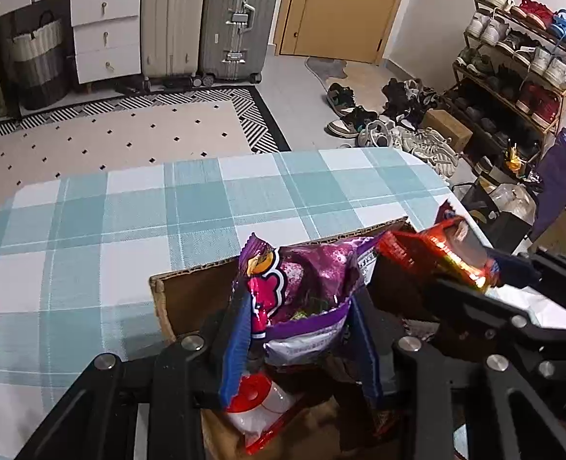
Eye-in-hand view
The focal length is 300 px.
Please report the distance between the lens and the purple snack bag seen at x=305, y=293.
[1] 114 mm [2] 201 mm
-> 1
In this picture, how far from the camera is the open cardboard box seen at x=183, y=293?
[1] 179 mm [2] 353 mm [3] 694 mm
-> 1
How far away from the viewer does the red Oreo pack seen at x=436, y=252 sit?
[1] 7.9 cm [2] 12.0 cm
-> 2
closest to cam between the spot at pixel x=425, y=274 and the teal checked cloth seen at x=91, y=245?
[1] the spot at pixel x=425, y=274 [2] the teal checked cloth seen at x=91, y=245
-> 1
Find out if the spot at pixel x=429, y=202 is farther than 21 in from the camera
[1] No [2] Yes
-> 1
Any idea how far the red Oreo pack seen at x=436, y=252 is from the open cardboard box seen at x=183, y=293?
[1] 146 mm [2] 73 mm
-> 1
